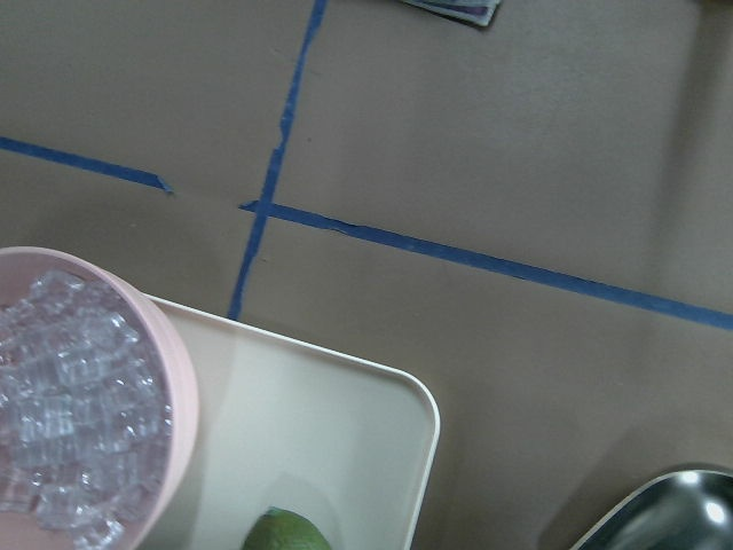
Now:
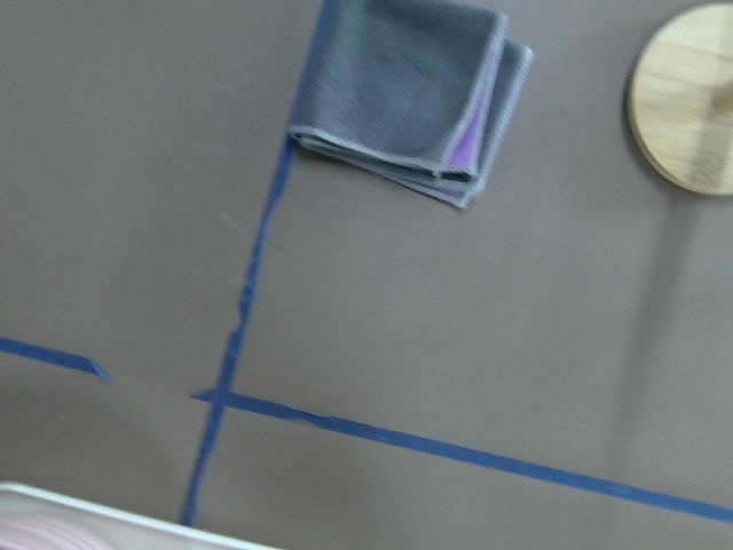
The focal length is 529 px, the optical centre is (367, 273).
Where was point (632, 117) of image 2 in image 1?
out of view
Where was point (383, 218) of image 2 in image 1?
[411, 41]
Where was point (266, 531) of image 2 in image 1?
[301, 328]
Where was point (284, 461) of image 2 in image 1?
[319, 265]
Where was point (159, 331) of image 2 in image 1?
[213, 151]
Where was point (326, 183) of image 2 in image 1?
[360, 14]
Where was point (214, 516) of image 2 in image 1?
[256, 313]
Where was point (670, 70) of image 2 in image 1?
out of view
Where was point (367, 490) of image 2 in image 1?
[394, 293]
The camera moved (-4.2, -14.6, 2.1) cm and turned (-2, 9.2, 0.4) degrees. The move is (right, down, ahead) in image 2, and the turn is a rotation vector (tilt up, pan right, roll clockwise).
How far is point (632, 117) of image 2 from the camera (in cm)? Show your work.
In image 1: out of view, so can't triangulate
Depth ≈ 36.7 cm
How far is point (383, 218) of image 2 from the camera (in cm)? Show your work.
In image 1: (411, 41)
Lens distortion: small
With the camera's turn undone = (411, 41) rotated by (2, -9.2, -0.4) degrees = (324, 19)
Parallax in y = 19 - 218 = -199 px
Pixels from centre = 19 - 273 = -254 px
Depth = (focal length · move down - pixels from centre · move ahead) / parallax = (529 · (-14.6) - (-254) · 2.1) / (-199) = (-7723.4 - (-533.4)) / (-199) = -7190 / (-199) = 36.1 cm
